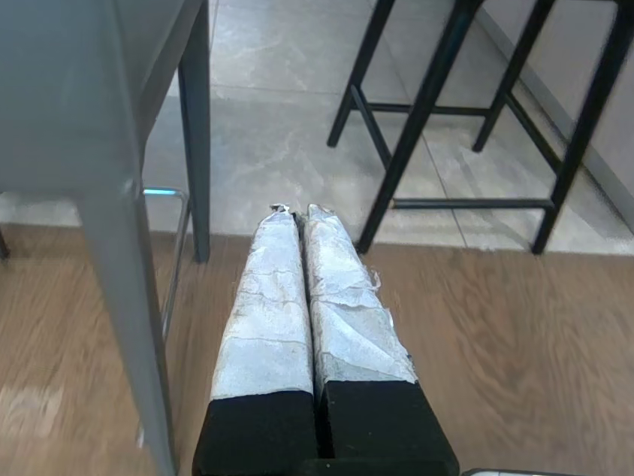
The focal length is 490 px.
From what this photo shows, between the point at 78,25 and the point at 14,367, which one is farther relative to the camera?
the point at 14,367

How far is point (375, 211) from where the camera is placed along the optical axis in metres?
0.96

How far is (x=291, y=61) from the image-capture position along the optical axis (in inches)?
61.89

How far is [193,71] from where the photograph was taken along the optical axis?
2.119ft

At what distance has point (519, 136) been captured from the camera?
145.4 centimetres

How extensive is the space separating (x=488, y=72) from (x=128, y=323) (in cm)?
162.4

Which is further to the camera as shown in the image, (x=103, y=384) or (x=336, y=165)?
(x=336, y=165)

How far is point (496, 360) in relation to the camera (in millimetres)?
906

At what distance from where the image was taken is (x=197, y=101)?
671 millimetres

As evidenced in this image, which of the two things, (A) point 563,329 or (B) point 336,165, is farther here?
(B) point 336,165

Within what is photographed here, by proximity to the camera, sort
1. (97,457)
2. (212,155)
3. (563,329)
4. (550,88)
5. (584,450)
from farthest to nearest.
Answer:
(550,88), (212,155), (563,329), (584,450), (97,457)

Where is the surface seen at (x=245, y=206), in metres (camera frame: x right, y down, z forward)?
(-0.163, -0.070, 1.074)

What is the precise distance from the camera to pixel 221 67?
149.6 centimetres

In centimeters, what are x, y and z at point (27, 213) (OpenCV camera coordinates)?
(-60.5, -5.3, 94.6)

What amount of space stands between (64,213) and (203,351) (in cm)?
44.4

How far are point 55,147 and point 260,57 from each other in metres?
1.40

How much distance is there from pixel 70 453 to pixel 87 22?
66.1 cm

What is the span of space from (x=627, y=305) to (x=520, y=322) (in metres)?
0.25

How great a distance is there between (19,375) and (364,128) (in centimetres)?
102.2

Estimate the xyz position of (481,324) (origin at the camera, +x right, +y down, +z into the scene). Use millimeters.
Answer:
(304, 163, 956)

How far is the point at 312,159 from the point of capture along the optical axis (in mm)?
1230

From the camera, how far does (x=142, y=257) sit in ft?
1.12

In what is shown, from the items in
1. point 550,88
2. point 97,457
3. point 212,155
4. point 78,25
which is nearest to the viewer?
point 78,25
